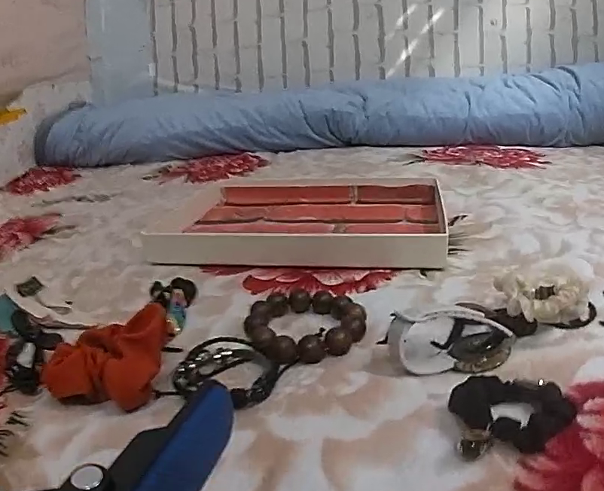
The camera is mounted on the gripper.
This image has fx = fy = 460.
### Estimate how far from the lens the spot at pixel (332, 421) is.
0.237 m

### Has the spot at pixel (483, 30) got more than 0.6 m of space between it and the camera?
yes

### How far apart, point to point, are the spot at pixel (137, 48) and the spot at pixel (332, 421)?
1.666 m

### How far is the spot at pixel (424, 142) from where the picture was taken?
1.034 m

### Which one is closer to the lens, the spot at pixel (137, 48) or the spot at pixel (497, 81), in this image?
the spot at pixel (497, 81)

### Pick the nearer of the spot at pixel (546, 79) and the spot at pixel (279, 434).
the spot at pixel (279, 434)

